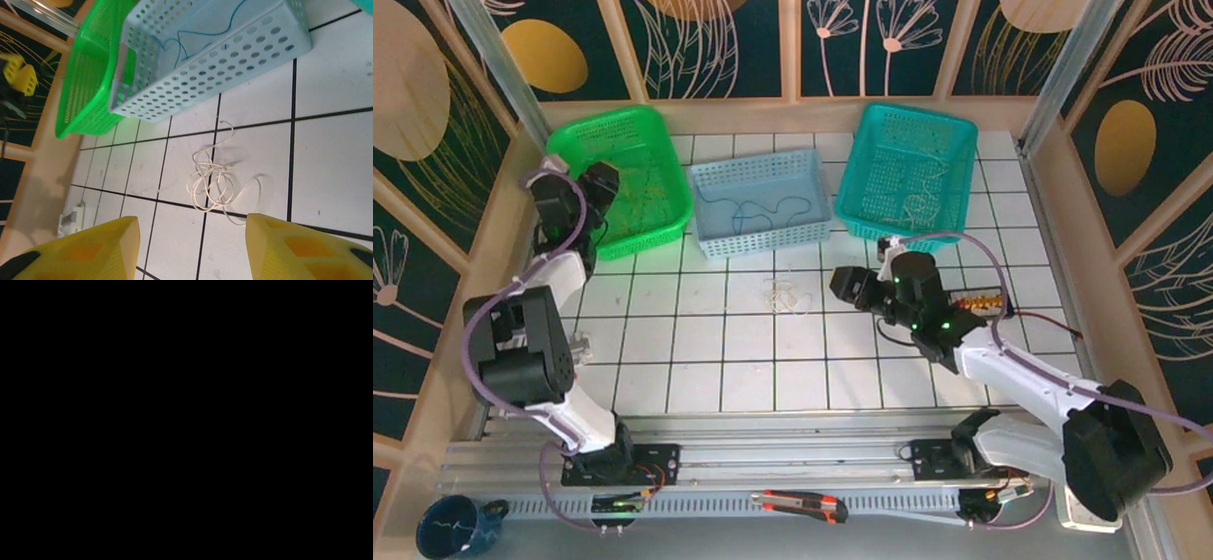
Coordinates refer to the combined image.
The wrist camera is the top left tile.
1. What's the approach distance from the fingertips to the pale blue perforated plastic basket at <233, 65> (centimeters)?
Approx. 19.6 cm
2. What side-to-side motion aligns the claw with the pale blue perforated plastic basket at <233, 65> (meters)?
Right: 0.049 m
